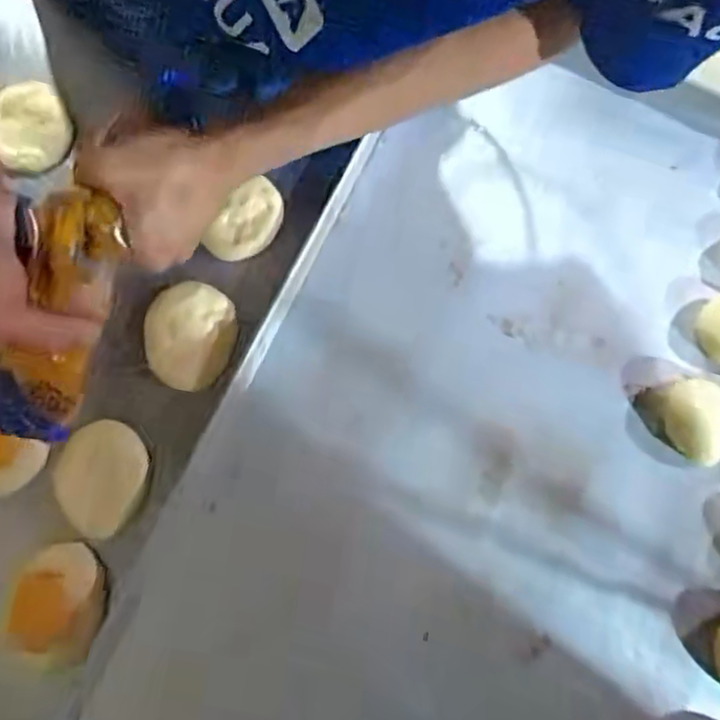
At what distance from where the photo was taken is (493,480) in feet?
1.74

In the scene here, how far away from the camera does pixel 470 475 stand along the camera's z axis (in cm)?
52.9

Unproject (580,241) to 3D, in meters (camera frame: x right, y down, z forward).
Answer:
(0.178, -0.100, 0.553)

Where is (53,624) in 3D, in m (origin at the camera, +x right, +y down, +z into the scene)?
(-0.212, 0.177, 0.492)

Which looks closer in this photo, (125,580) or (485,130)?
(125,580)

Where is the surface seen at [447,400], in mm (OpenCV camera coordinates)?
(66, 26, 531)

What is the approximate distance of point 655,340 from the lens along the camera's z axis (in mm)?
549

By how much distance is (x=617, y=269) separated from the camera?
0.56 meters

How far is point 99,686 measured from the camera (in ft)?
1.60

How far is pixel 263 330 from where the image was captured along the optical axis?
0.51 m

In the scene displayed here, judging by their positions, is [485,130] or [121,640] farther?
[485,130]

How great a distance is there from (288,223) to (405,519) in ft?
0.79

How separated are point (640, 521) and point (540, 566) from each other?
0.264 feet

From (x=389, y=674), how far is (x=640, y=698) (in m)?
0.17

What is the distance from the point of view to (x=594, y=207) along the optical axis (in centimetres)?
55.5

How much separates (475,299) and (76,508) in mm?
332

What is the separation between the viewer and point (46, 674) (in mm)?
493

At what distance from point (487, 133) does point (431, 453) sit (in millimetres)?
265

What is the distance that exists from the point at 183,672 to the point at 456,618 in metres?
0.19

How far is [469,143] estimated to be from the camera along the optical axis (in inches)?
21.88
